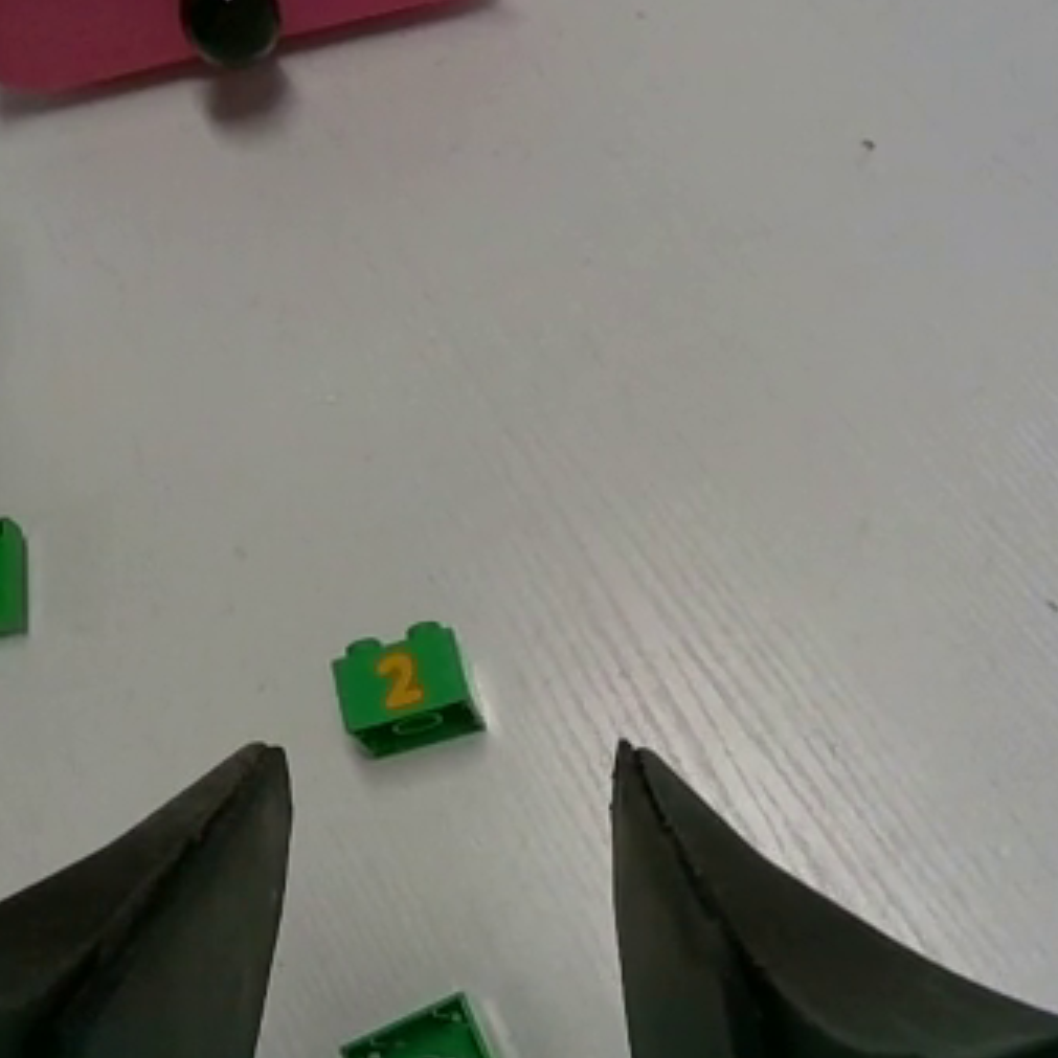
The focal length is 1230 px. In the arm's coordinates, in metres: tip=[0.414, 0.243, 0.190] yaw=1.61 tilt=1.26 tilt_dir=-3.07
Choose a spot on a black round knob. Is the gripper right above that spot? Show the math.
Black round knob: at (230, 17)
Spot straight below the gripper: (543, 950)
Error right in the image: about -0.091 m
Error up in the image: about 0.269 m
Image right, in the arm's axes = (cos(yaw), sin(yaw)) = (cos(1.61), sin(1.61)) = (-0.039, 0.999)
Image up, in the arm's axes = (-sin(yaw), cos(yaw)) = (-0.999, -0.039)
Move = error right * image right + error up * image up = -0.091 * (-0.039, 0.999) + 0.269 * (-0.999, -0.039) = (-0.265, -0.101) m
Goal = tip + move = (0.414, 0.243) + (-0.265, -0.101) = (0.149, 0.142) m
Length of the move = sqrt((-0.265)^2 + (-0.101)^2) = 0.284 m
Lined up (within 0.02 m)? 0.284 >= 0.02, so no
